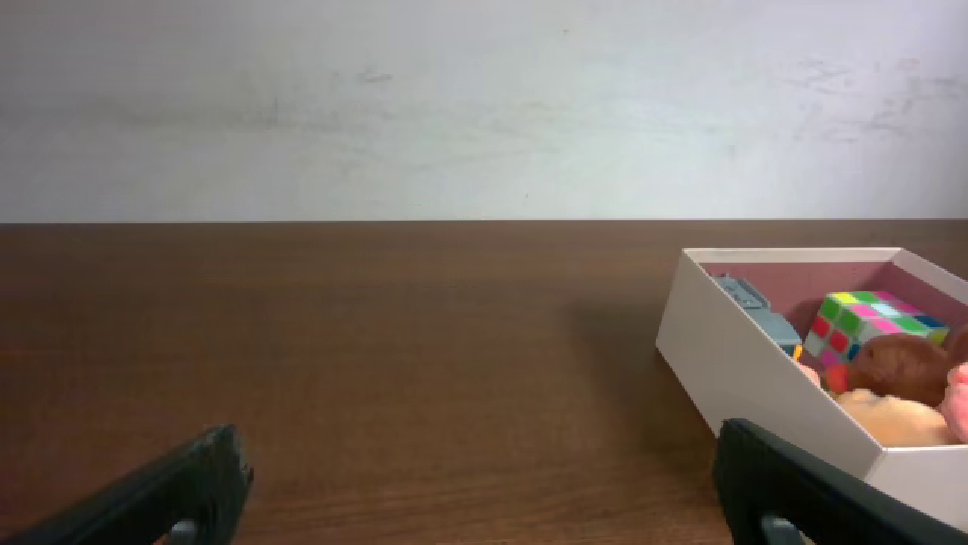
In the gripper's forward direction, the gap from the tips to the puzzle cube seen at (862, 315) measures 9.8 in.
Measured against the claw, the puzzle cube seen at (862, 315) lies right.
